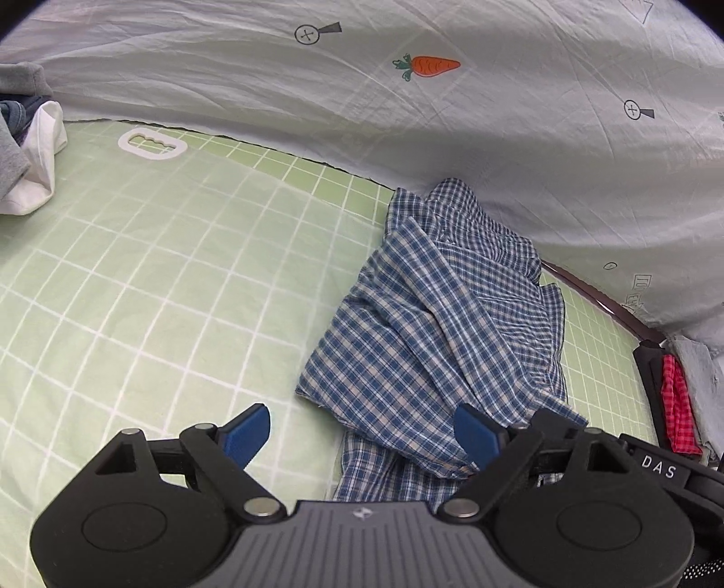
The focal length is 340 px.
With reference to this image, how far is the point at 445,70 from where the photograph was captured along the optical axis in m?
0.293

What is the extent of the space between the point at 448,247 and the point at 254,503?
1.054 ft

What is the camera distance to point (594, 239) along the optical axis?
0.434m

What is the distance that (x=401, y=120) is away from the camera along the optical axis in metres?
0.349

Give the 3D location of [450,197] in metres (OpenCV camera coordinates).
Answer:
(0.117, -0.172, 0.406)

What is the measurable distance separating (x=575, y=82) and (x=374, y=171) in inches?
11.77

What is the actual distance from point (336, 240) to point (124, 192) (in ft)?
0.752

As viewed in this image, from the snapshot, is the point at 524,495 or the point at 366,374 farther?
the point at 366,374

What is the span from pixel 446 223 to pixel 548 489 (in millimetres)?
368

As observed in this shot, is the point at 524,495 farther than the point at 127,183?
No

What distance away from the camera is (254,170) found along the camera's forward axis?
33.9cm

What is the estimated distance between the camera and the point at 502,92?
299 mm

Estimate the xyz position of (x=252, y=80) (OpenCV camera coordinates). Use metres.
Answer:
(-0.129, -0.297, 0.305)

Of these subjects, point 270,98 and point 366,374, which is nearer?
point 366,374

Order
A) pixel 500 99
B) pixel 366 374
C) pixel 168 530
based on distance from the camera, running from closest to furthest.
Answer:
pixel 168 530
pixel 366 374
pixel 500 99

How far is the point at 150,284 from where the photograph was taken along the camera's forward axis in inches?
8.94

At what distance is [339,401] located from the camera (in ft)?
0.713

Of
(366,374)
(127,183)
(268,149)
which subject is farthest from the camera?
(268,149)

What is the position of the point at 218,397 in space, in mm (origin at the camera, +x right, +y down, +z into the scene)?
(-96, 46, 211)

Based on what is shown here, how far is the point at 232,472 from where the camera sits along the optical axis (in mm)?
72

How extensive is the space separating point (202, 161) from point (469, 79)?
32.0 centimetres

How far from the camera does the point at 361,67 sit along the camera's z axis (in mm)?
299

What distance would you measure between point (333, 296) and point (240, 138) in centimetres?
25.8
